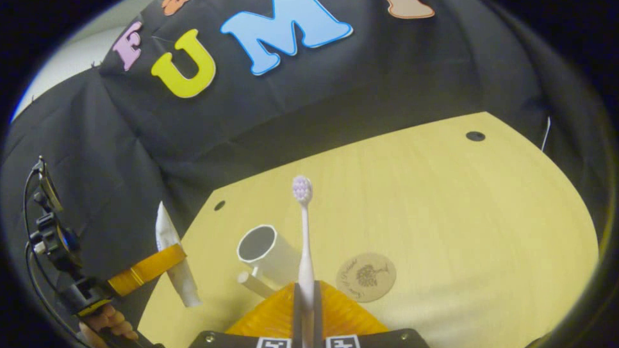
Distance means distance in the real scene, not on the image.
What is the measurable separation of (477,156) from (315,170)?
0.470 meters

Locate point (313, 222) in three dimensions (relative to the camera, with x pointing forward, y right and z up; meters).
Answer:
(0.444, 0.008, -0.120)

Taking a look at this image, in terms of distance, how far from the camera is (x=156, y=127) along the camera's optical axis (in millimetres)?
813

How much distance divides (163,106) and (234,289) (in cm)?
91.4

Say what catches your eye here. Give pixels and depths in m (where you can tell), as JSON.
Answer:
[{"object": "cup", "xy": [267, 253], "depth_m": 0.280}, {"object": "light wooden table", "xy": [440, 218], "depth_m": 0.297}, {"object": "coaster", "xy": [365, 277], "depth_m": 0.267}, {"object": "pale toothbrush", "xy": [304, 243]}, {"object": "toothpaste", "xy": [187, 288]}]

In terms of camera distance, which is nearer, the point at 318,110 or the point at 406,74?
the point at 406,74

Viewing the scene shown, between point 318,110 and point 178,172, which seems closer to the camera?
point 318,110

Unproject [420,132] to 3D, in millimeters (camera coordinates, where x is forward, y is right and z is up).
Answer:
(558, 335, 151)

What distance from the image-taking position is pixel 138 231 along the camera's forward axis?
781mm

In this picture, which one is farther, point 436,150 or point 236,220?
point 236,220

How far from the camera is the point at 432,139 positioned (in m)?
0.500

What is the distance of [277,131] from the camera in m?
0.721

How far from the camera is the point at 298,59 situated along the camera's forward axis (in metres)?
0.537

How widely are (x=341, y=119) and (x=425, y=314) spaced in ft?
1.999

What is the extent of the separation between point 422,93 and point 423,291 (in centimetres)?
56.3

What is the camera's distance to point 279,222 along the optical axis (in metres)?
0.495

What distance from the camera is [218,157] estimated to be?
33.96 inches

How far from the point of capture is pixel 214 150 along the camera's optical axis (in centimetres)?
84.4
